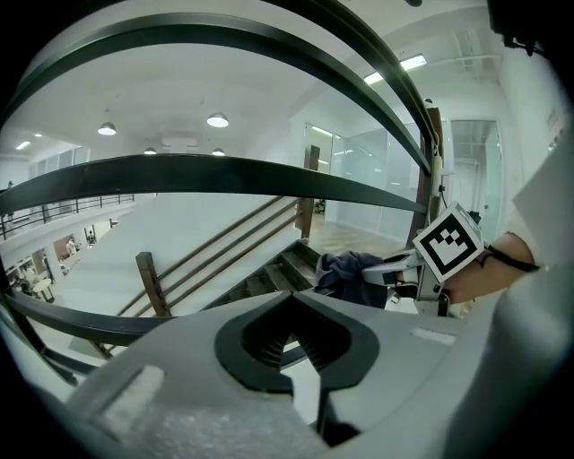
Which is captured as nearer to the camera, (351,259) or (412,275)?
(412,275)

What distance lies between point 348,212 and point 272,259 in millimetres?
2453

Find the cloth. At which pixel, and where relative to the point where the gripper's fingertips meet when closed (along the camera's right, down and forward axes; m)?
(348, 273), offset (0.103, 0.033, 0.126)

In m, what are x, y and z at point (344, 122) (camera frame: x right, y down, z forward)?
(1.482, -2.801, 2.953)

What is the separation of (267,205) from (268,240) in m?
0.435

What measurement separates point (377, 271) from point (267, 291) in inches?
55.16

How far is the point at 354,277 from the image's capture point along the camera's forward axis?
0.233 m

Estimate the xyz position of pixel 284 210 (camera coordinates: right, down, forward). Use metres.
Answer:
(-0.053, -0.217, 1.698)

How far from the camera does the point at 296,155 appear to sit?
2600mm

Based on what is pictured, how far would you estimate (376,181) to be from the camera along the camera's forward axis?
2573 mm

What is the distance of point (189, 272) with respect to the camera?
1329mm

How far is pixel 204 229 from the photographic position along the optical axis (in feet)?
4.392

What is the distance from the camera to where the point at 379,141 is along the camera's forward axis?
2.348 metres

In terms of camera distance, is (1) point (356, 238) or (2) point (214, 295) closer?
(2) point (214, 295)

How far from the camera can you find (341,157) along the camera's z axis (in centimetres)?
321.5

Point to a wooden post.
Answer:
(152,280)

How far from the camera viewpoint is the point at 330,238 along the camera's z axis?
2.016 metres

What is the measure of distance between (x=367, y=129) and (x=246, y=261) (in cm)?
370.5

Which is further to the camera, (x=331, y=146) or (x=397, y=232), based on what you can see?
(x=331, y=146)
